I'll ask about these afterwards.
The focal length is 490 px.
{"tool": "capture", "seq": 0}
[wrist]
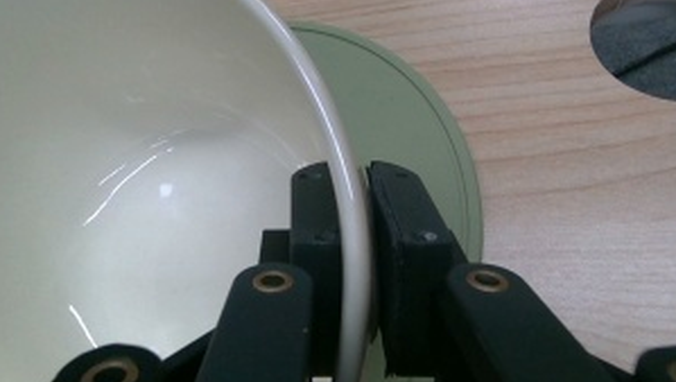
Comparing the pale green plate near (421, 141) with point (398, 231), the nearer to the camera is point (398, 231).
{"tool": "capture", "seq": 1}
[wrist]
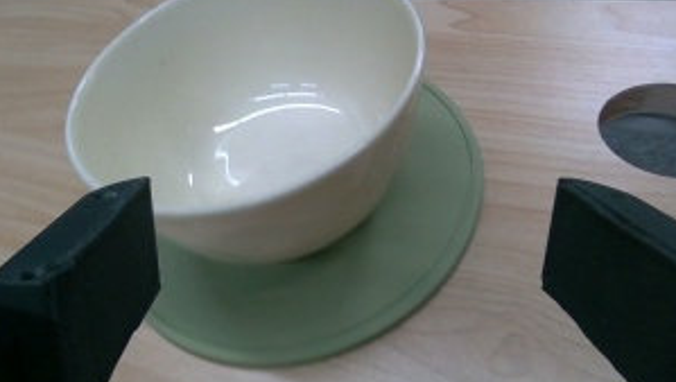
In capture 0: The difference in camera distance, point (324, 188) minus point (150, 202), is -7.6 centimeters.
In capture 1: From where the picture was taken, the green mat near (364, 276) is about 17.7 centimeters away.
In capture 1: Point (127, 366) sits 17.7 centimeters from the camera.
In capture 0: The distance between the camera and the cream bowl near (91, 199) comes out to 17.2 centimeters.
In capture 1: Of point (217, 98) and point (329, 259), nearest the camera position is point (329, 259).
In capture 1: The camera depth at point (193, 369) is 17.3 centimeters.
